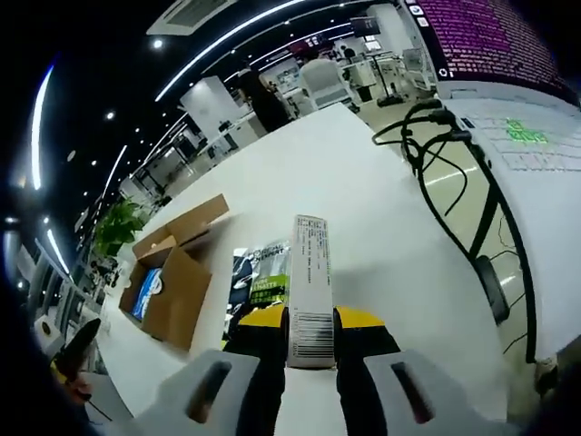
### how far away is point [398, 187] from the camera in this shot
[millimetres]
248 mm.

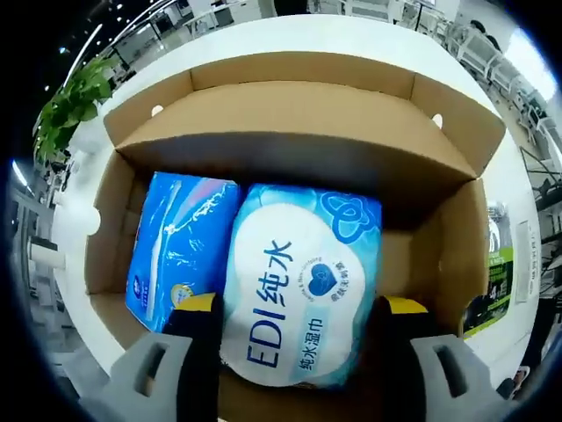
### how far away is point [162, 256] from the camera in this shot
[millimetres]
104 mm.

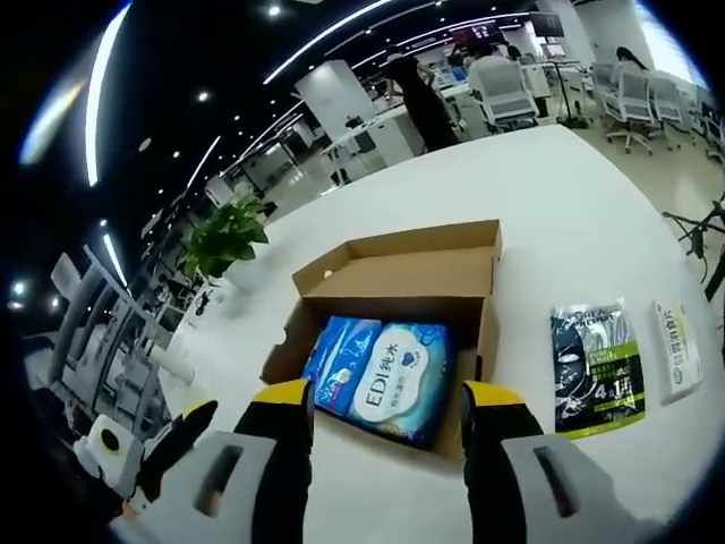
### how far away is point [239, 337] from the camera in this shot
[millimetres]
594 mm.

